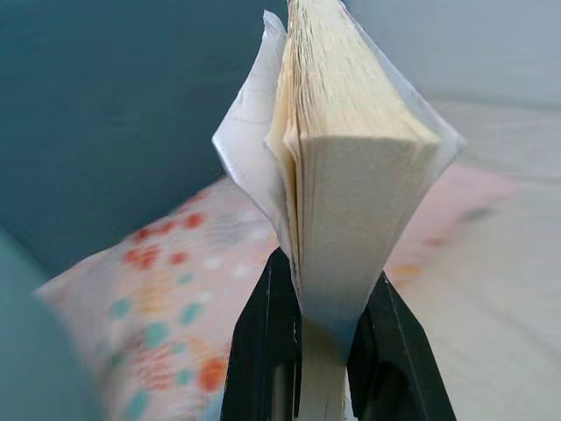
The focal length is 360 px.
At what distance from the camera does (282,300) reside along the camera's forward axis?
0.072 meters

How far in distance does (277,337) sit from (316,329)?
1.2 centimetres

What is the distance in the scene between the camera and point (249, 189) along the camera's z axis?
0.228 ft

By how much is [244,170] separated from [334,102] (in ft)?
0.072

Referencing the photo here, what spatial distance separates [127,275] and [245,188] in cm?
45.5

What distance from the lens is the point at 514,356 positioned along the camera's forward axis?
0.421m

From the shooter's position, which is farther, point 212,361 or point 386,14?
point 386,14

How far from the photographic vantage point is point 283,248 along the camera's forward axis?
0.068 metres

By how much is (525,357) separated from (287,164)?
49.6cm

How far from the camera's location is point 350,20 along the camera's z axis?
0.106 meters

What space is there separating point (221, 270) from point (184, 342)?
3.72 inches

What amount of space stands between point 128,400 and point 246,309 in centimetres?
40.3

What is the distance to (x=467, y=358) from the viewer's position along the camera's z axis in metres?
0.430

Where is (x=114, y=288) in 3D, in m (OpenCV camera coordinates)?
(-0.217, 0.110, 0.461)

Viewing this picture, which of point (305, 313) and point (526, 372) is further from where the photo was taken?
point (526, 372)

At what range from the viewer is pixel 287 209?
6.7 cm

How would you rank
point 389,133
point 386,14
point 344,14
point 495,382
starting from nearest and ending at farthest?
point 389,133, point 344,14, point 495,382, point 386,14

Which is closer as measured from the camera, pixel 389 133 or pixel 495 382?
pixel 389 133

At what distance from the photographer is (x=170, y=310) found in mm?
429

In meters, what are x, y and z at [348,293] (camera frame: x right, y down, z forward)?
(0.013, 0.017, 0.069)

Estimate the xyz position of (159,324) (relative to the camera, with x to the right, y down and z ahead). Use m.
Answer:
(-0.143, 0.143, 0.420)

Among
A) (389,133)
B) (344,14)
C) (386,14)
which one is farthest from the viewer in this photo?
(386,14)

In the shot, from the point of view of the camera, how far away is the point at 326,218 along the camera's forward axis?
6.1 centimetres
